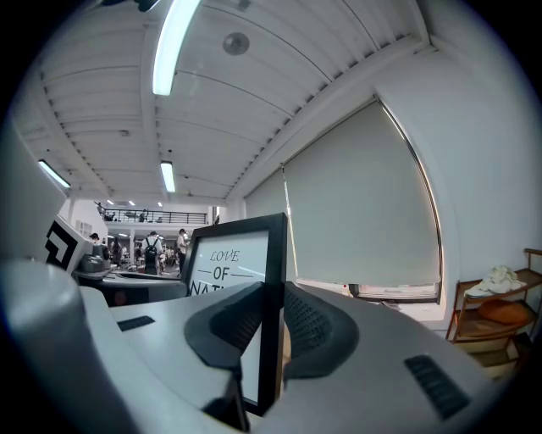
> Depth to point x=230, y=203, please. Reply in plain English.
Around 4.45 m.
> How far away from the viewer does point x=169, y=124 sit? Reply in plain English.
Approximately 1.50 m.
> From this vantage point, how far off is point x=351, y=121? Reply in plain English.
It's about 1.37 m away.
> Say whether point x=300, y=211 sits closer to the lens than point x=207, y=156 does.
yes
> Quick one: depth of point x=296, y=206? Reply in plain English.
It's roughly 2.21 m from the lens.
